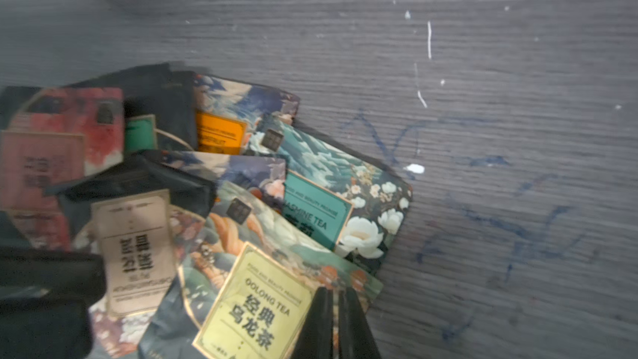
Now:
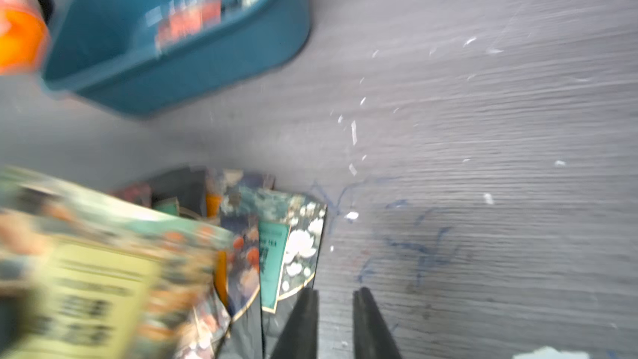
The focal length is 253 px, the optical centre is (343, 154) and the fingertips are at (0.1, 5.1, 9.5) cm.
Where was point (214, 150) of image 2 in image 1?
[205, 42]
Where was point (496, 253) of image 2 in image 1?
out of view
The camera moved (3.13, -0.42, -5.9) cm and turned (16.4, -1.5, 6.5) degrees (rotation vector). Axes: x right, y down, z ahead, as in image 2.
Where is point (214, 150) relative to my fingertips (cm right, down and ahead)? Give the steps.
In image 1: (205, 42)
Lens distortion: small, but non-square pixels can throw off triangulation
Depth by eye ≈ 21.8 cm
Right of the camera = (x − centre x) × depth / focal length = (214 − 343) × 21.8 / 253 = -11.1 cm
Down from the camera = (y − centre y) × depth / focal length = (150 − 154) × 21.8 / 253 = -0.3 cm
Offset = (right, down, depth) − fingertips = (-11.1, -0.3, 21.8) − (0.1, 5.1, 9.5) = (-11.2, -5.4, 12.3) cm
Between the fingers? no
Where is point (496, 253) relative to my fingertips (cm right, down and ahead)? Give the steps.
In image 1: out of view, so can't triangulate
Depth by eye ≈ 13.5 cm
Right of the camera ≈ 8.3 cm
Down from the camera ≈ 4.9 cm
Offset = (right, down, depth) − fingertips = (8.3, 4.9, 13.5) − (0.1, 5.1, 9.5) = (8.2, -0.2, 4.0) cm
Between the fingers? no
